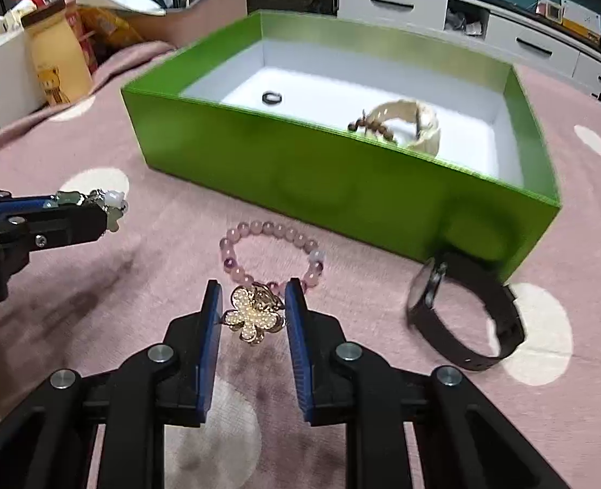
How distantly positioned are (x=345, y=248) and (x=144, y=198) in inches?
5.76

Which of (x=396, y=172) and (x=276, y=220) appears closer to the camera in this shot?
(x=396, y=172)

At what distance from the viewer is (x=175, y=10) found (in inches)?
13.99

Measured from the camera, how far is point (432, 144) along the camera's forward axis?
0.224 metres

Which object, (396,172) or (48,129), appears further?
(48,129)

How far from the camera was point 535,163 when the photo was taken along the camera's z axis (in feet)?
0.536

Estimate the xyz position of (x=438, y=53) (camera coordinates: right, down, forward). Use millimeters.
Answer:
(139, -175, 260)

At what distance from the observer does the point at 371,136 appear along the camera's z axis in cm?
23.4

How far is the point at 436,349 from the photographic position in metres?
0.155

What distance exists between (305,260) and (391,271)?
51 mm

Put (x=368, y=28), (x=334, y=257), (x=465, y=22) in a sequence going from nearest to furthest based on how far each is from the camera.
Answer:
(x=334, y=257) < (x=368, y=28) < (x=465, y=22)

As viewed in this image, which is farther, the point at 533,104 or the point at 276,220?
the point at 533,104

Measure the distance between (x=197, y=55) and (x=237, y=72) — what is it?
72 mm

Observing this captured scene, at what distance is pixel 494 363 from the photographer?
142 mm

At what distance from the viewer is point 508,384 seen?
5.74 inches

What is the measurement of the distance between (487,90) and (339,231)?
223 mm

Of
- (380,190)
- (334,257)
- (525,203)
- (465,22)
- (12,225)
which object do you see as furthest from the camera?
(465,22)

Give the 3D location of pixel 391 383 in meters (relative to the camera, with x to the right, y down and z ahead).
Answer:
(0.023, 0.034, 0.074)

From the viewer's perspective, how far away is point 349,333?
16.8 centimetres

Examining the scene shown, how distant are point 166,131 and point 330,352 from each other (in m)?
0.180

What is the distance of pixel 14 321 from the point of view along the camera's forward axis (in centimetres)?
15.3

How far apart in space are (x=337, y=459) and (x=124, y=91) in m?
0.250

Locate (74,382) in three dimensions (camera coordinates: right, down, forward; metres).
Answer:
(-0.052, 0.036, 0.062)
